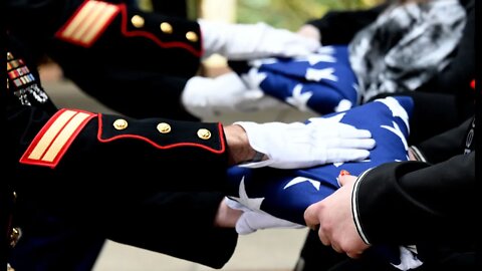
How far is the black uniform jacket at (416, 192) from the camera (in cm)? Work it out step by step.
Endpoints: (351, 207), (477, 189)
Real size ≈ 15.6 cm
Apparent size = √((477 - 351)² + (207 - 189)²) = 127 px
Focal length ≈ 2200 px
Distance from the camera = focal length · real size / apparent size = 2200 · 15.6 / 127 = 270.2 cm
